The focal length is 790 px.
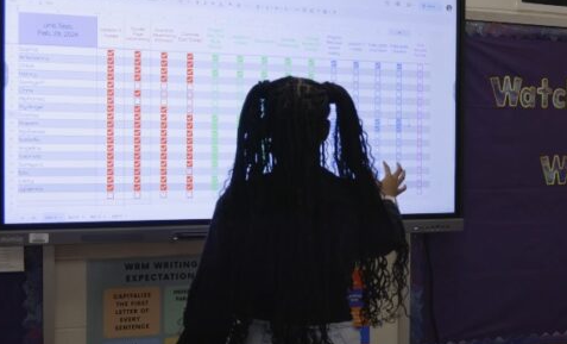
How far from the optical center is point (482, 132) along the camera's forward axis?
263 cm

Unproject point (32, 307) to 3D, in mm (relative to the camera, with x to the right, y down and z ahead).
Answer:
(-672, 365, 2186)

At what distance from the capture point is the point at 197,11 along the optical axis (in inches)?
87.5

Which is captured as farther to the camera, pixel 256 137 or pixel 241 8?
pixel 241 8

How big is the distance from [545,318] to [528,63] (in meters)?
0.90

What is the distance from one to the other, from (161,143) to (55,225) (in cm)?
35

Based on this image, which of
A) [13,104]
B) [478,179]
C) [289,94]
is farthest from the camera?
[478,179]

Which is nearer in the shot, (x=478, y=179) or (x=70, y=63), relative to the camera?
(x=70, y=63)

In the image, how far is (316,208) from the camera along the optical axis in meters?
1.67

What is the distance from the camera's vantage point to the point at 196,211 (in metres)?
2.25

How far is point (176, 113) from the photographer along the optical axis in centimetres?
223

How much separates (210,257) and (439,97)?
1129 millimetres

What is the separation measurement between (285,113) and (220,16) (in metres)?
0.69

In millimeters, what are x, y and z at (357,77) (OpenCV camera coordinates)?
(225, -286, 2389)

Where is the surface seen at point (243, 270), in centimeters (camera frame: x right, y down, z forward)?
(-8, 20, 165)

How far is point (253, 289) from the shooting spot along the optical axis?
1654mm

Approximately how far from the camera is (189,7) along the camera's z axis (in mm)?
2216

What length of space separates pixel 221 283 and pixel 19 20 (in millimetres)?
923

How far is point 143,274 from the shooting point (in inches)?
90.6

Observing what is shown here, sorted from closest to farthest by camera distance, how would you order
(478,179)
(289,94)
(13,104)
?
(289,94)
(13,104)
(478,179)

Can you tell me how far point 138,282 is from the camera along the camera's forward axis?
2.30 m

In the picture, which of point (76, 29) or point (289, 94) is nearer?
point (289, 94)

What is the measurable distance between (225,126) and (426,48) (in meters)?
0.69
